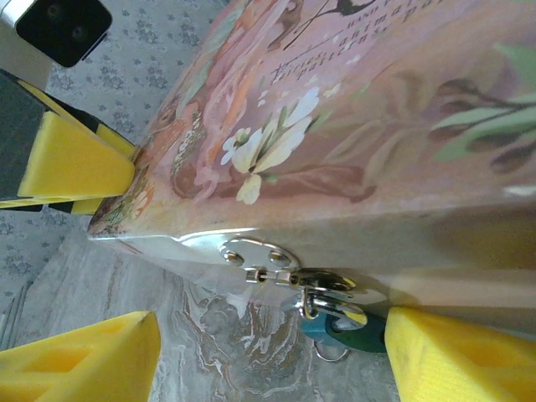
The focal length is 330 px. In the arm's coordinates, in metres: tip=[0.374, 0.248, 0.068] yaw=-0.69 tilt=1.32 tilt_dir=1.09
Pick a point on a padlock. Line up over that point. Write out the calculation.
Padlock: at (347, 332)
Going straight down, the gripper lands at: (361, 371)
Gap right in the picture ~ 0.012 m (as if seen from straight overhead; perspective puts the point's pixel left of the landing spot)
Gap up in the picture ~ 0.002 m
Picture right, in the arm's axes = (cos(yaw), sin(yaw)) = (cos(-0.69), sin(-0.69)) = (0.771, -0.637)
Picture up, in the arm's axes = (-sin(yaw), cos(yaw)) = (0.637, 0.771)
Move = gap right * picture right + gap up * picture up = 0.012 * (0.771, -0.637) + 0.002 * (0.637, 0.771) = (0.011, -0.006) m
Target = tip + move = (0.374, 0.248) + (0.011, -0.006) = (0.385, 0.242) m
Distance to move = sqrt(0.011**2 + (-0.006)**2) = 0.013 m
Lined up before the move (within 0.02 m)? 0.013 < 0.02, so yes
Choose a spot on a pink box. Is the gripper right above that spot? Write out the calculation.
Pink box: at (352, 110)
Going straight down, the gripper lands at: (361, 371)
Gap right in the picture ~ 0.050 m (as if seen from straight overhead; perspective puts the point's pixel left of the landing spot)
Gap up in the picture ~ 0.014 m
Picture right, in the arm's axes = (cos(yaw), sin(yaw)) = (cos(-0.69), sin(-0.69)) = (0.771, -0.637)
Picture up, in the arm's axes = (-sin(yaw), cos(yaw)) = (0.637, 0.771)
Move = gap right * picture right + gap up * picture up = 0.050 * (0.771, -0.637) + 0.014 * (0.637, 0.771) = (0.047, -0.021) m
Target = tip + move = (0.374, 0.248) + (0.047, -0.021) = (0.421, 0.227) m
Distance to move = sqrt(0.047**2 + (-0.021)**2) = 0.051 m
Lined up (within 0.02 m)? 0.051 >= 0.02, so no
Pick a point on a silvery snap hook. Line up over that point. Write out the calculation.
Silvery snap hook: at (342, 313)
Going straight down, the gripper lands at: (361, 371)
Gap right in the picture ~ 0.019 m (as if seen from straight overhead; perspective puts the point's pixel left of the landing spot)
Gap up in the picture ~ 0.000 m
Picture right, in the arm's axes = (cos(yaw), sin(yaw)) = (cos(-0.69), sin(-0.69)) = (0.771, -0.637)
Picture up, in the arm's axes = (-sin(yaw), cos(yaw)) = (0.637, 0.771)
Move = gap right * picture right + gap up * picture up = 0.019 * (0.771, -0.637) + 0.000 * (0.637, 0.771) = (0.015, -0.012) m
Target = tip + move = (0.374, 0.248) + (0.015, -0.012) = (0.389, 0.236) m
Distance to move = sqrt(0.015**2 + (-0.012)**2) = 0.019 m
Lined up before the move (within 0.02 m)? 0.019 < 0.02, so yes
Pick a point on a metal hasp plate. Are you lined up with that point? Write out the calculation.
Metal hasp plate: at (255, 254)
Going straight down, the gripper lands at: (361, 371)
Gap right in the picture ~ 0.017 m (as if seen from straight overhead; perspective puts the point's pixel left of the landing spot)
Gap up in the picture ~ 0.003 m
Picture right, in the arm's axes = (cos(yaw), sin(yaw)) = (cos(-0.69), sin(-0.69)) = (0.771, -0.637)
Picture up, in the arm's axes = (-sin(yaw), cos(yaw)) = (0.637, 0.771)
Move = gap right * picture right + gap up * picture up = 0.017 * (0.771, -0.637) + 0.003 * (0.637, 0.771) = (0.015, -0.009) m
Target = tip + move = (0.374, 0.248) + (0.015, -0.009) = (0.389, 0.239) m
Distance to move = sqrt(0.015**2 + (-0.009)**2) = 0.017 m
Lined up (within 0.02 m)? 0.017 < 0.02, so yes
